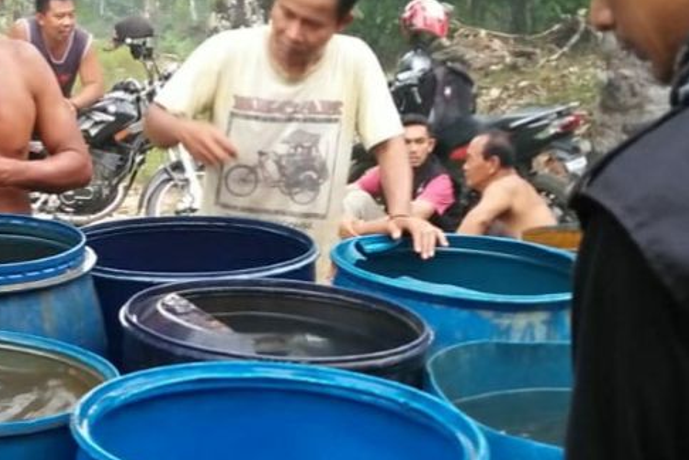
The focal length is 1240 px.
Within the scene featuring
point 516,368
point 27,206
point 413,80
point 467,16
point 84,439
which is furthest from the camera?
point 467,16

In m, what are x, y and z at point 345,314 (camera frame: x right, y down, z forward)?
(0.00, 0.20, 2.93)

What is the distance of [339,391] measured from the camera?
2408 mm

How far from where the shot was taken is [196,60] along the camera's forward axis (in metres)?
3.75

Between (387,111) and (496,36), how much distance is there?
468 inches

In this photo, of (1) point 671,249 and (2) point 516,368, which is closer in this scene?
(1) point 671,249

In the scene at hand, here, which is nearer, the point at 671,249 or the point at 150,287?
the point at 671,249

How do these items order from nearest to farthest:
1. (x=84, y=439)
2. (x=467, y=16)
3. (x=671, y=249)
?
(x=671, y=249) < (x=84, y=439) < (x=467, y=16)

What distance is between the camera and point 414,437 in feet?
7.67

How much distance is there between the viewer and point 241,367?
240 cm

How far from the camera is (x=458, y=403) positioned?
105 inches

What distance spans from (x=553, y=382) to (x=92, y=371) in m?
1.03

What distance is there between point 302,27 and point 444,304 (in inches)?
42.4

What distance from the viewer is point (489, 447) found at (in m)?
2.39

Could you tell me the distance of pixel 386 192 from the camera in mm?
3789

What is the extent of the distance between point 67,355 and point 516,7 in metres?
16.2

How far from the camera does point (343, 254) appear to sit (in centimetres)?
326

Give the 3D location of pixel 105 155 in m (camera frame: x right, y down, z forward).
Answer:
(-1.78, -0.55, 9.12)

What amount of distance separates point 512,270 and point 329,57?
872mm

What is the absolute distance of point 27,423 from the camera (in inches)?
84.7

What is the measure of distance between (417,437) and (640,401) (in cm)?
112

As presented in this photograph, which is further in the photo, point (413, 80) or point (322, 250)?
point (413, 80)

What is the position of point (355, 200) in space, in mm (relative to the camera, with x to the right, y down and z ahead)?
(48, -143, 6169)
